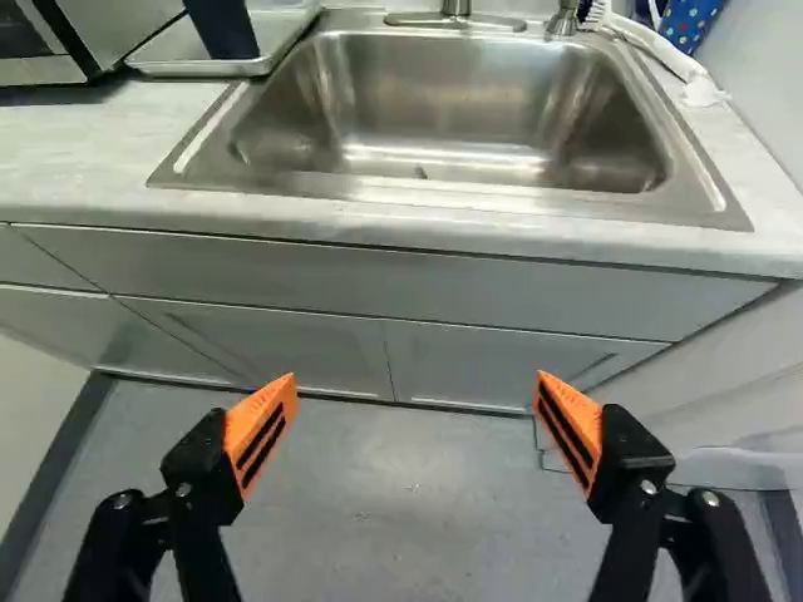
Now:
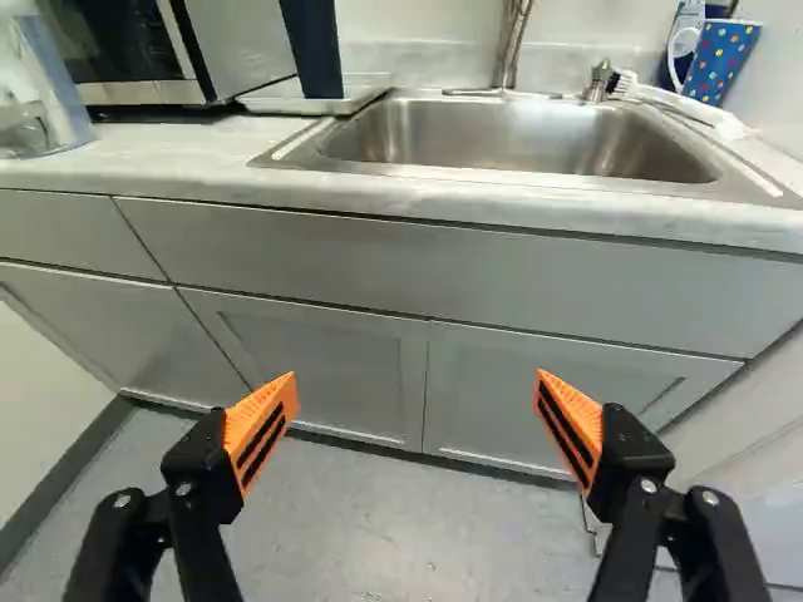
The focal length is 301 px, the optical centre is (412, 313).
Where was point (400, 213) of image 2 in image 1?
[331, 240]
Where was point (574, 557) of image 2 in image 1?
[526, 470]
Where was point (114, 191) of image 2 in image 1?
[10, 218]
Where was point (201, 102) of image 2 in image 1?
[81, 80]
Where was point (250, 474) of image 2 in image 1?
on the gripper
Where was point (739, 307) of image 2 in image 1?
[666, 308]
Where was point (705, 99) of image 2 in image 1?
[682, 41]
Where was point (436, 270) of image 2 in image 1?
[379, 282]
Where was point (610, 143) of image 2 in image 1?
[577, 89]
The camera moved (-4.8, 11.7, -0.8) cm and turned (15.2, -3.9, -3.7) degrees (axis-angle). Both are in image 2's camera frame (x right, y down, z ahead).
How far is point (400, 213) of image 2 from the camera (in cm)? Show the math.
In image 1: (331, 240)
Lens distortion: small
With the camera's turn undone = (331, 240) rotated by (-15.2, 3.9, 3.7) degrees = (357, 318)
Shift in y = 318 − 213 = 105 px
Pixels from centre = 318 − 313 = 5 px
Depth = (focal length × move down − pixels from centre × move ahead) ÷ shift = (301 × 11.7 − 5 × (-0.8)) ÷ 105 = (3521.7 − (-4)) ÷ 105 = 3525.7 ÷ 105 = 33.6 cm
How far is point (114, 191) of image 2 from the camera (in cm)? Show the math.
In image 1: (10, 218)
Lens distortion: too large to triangulate
Depth by eye ≈ 39.2 cm
